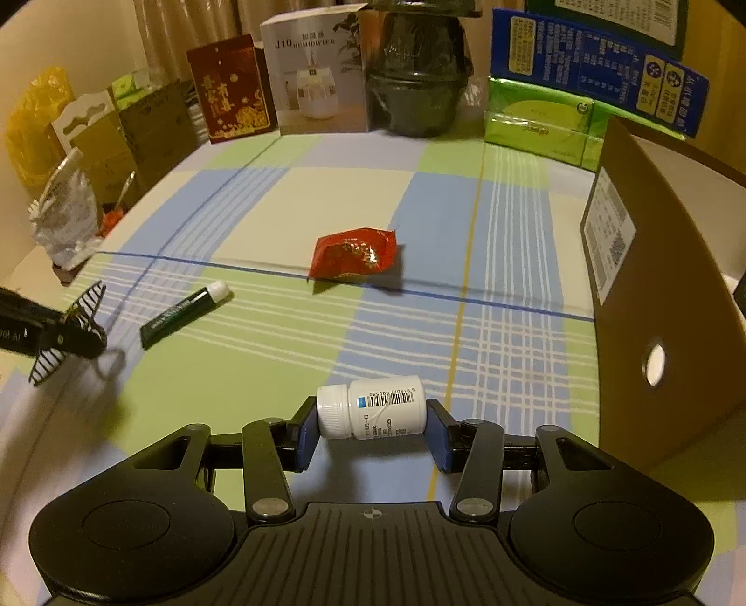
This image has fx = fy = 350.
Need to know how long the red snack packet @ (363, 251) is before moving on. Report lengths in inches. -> Around 2.3 in, longest side.
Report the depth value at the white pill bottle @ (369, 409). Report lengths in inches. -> 5.1 in.
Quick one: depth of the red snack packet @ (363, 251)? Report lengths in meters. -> The depth is 0.235 m.
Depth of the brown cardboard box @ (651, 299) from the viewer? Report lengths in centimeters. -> It's roughly 13.0 cm from the lens.
